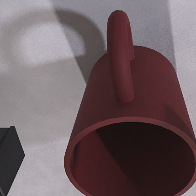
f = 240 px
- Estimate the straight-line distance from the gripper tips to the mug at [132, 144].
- around 3.4 in
